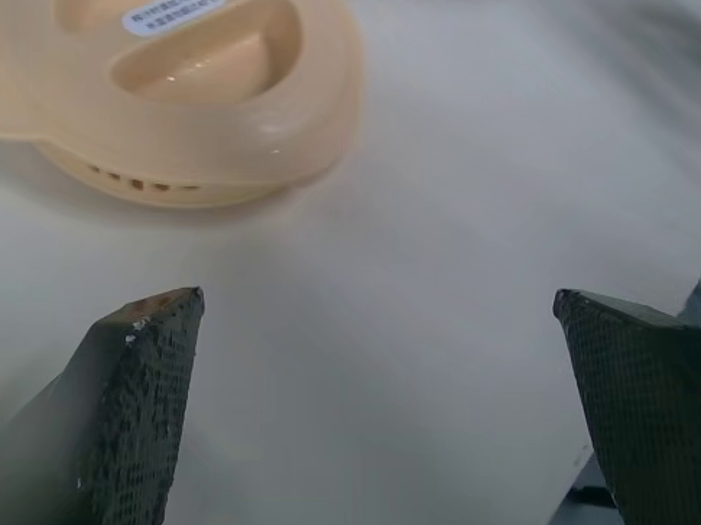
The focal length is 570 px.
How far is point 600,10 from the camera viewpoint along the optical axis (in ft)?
1.029

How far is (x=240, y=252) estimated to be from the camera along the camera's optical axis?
0.587 ft

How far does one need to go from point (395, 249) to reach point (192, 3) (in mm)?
111

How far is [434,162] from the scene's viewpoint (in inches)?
8.78

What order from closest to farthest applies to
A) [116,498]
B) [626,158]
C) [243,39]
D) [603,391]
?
[116,498] → [603,391] → [243,39] → [626,158]

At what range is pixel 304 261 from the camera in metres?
0.185

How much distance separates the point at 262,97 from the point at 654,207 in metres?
0.179

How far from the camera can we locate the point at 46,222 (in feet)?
0.534

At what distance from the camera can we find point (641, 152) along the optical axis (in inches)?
10.58

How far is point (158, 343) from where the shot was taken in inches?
3.03

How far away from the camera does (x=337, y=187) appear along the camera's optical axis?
203 mm

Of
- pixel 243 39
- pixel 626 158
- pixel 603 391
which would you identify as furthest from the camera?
pixel 626 158

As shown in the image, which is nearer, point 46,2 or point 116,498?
point 116,498

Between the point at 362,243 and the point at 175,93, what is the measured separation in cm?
8.3

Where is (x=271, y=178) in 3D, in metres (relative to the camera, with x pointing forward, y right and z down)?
(0.182, -0.025, -0.027)

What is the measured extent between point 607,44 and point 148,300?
0.956ft

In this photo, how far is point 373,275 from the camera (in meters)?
0.191

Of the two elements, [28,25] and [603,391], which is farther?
[28,25]

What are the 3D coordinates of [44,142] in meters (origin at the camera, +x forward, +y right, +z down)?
(0.159, -0.088, -0.035)

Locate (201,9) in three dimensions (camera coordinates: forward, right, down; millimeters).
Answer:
(195, -52, -88)

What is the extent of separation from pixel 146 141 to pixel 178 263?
0.037 metres

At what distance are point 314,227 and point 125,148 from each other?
6.5 centimetres

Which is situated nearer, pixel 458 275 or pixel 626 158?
pixel 458 275
